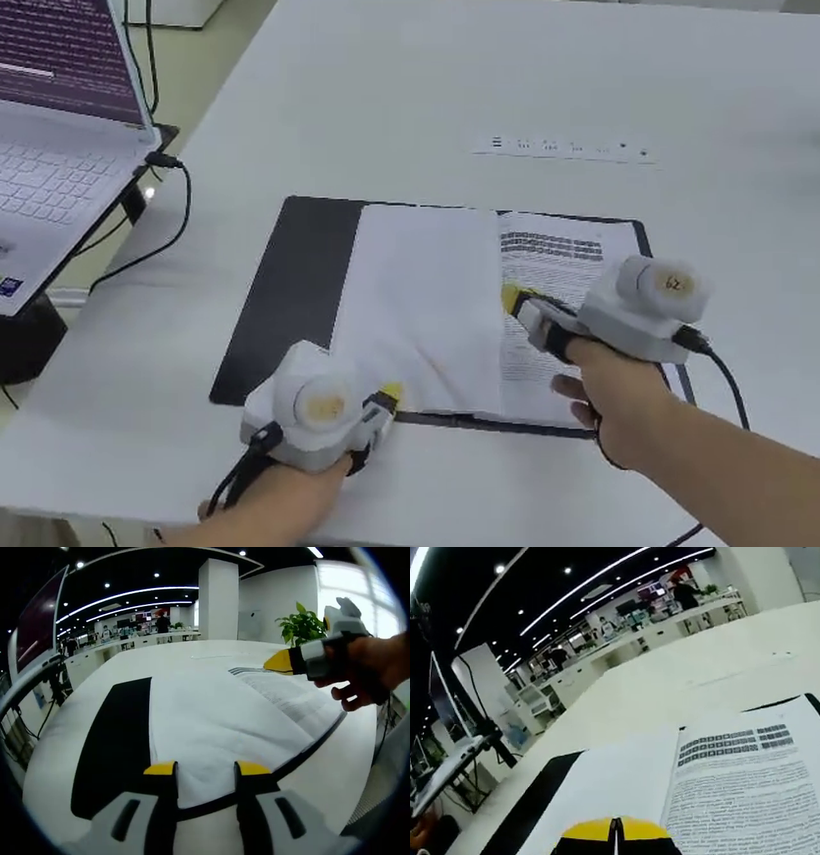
1. Give me the direct distance from the printed page at (751, 794) to the spot at (675, 638). Roughly is fine.
2207 millimetres
2. camera to the printed page at (751, 794) distance pls
Roughly is fine.
Depth: 127 millimetres.
3. Is the spot at (501, 802) nearer to the camera than the spot at (675, 638), or the other way round?
It's the spot at (501, 802).
4. How far into the scene is the spot at (651, 761), counting from the camera? Roughly is fine.
I'd say 241 millimetres.
5. Distance from camera: which is greater, the spot at (597, 692) or the spot at (466, 647)?
The spot at (466, 647), I'd say.
